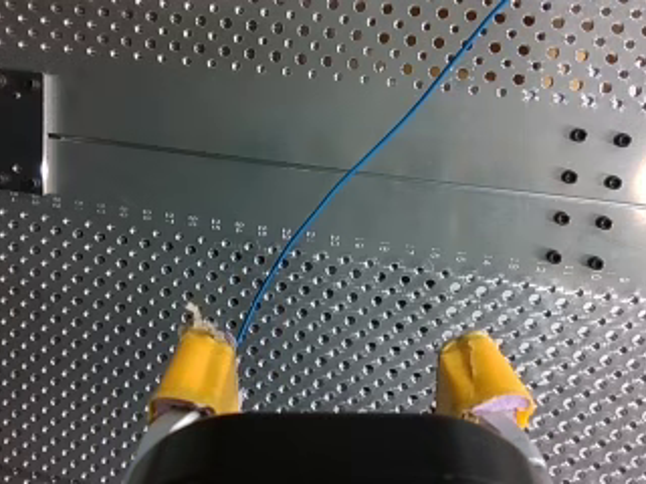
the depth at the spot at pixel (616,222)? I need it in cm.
44.5
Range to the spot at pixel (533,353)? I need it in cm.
47.4
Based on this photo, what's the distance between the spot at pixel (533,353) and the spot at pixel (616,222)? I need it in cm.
11.7
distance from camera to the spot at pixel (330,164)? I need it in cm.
47.4
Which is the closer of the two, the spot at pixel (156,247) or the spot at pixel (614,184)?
spot at pixel (614,184)
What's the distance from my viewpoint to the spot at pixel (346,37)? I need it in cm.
45.4
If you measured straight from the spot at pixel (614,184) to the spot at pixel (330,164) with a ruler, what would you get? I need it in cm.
20.9
